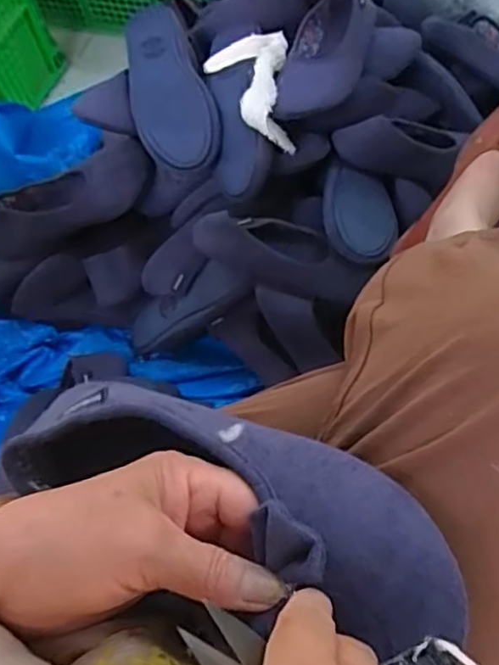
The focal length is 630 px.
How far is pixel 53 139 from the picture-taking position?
4.025 ft

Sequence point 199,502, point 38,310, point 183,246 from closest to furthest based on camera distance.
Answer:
point 199,502 → point 183,246 → point 38,310

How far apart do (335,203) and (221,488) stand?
0.63 m

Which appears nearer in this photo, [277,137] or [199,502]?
[199,502]

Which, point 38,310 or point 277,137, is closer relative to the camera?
point 277,137

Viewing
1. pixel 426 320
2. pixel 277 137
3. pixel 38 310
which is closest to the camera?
pixel 426 320

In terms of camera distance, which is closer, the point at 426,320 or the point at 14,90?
the point at 426,320

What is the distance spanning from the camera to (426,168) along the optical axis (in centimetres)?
86.2

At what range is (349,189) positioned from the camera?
2.833 ft

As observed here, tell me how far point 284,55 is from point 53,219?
0.40 metres

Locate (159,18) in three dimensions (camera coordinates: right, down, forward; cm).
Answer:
(-11.3, -41.7, 88.8)

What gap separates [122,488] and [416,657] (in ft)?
0.43

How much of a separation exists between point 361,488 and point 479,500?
0.05m

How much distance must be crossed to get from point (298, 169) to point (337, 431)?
1.933ft

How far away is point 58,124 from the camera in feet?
4.15

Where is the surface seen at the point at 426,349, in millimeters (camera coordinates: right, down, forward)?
(90, 9, 311)

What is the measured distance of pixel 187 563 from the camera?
25.0 cm

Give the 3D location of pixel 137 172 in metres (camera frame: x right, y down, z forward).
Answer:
(-0.152, -0.225, 0.941)

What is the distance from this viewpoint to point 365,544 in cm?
25.6

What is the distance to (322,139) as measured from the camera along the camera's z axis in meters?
0.86

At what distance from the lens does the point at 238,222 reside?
0.83 meters

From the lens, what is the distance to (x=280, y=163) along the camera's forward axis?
0.85m

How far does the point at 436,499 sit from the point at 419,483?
1.0cm
